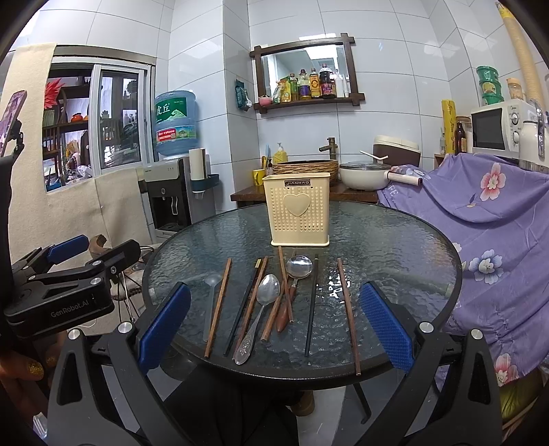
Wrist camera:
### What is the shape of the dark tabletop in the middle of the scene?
The dark tabletop has a rounded shape.

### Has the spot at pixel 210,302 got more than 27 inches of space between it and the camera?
No

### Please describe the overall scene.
The scene shows a tiled room with a dark, glossy table on which several utensils and a cream container have been placed. A mirror with a shelf of bottles hangs on the back wall, and a large blue water bottle stands to the left. On the right, a purple floral cloth hangs beneath a white appliance, while black and blue gripper parts appear in the foreground.

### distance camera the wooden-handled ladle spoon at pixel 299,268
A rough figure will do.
14 inches

